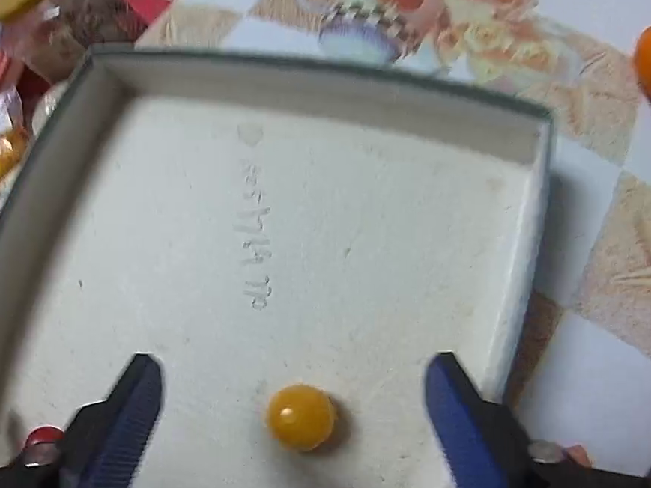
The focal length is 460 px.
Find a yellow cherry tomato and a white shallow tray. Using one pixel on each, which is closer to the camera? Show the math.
Yellow cherry tomato: pixel (302, 416), depth ≈ 13.1 cm
White shallow tray: pixel (304, 78), depth ≈ 17.0 cm
Depths: 13.1 < 17.0
Closer: yellow cherry tomato
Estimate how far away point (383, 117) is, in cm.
17.4
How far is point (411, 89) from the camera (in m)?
0.153
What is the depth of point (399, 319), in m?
0.152
